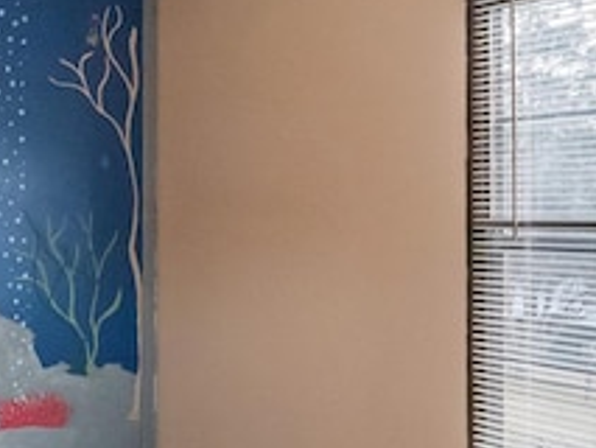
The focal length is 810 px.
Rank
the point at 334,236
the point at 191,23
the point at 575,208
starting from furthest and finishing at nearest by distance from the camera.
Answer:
the point at 191,23 > the point at 334,236 > the point at 575,208

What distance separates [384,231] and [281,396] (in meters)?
0.80

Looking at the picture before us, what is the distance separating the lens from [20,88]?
3158mm

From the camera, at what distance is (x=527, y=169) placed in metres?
2.46

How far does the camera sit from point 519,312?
248 cm

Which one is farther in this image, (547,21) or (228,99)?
(228,99)

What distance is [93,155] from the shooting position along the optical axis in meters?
3.41

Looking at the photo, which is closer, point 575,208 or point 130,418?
point 575,208

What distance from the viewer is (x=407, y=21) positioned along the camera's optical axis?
8.88ft

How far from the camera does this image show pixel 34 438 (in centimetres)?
323

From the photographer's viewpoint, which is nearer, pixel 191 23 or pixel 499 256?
pixel 499 256

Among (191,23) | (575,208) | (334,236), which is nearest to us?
(575,208)

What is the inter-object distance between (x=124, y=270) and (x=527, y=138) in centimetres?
180

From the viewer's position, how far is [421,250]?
2.69 meters

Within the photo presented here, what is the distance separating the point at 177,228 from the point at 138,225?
0.18m

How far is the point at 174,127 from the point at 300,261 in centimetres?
93

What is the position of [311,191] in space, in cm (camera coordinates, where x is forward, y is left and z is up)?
(301, -3, 12)

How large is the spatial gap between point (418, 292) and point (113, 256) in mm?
1404

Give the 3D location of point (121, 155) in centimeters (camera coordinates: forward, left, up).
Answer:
(352, 78, 30)

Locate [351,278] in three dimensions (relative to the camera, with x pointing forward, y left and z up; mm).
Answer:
(2892, -155, -183)

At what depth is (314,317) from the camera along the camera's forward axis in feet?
9.89

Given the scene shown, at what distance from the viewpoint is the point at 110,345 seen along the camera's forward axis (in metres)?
3.49

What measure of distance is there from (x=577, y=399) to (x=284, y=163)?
4.11 ft
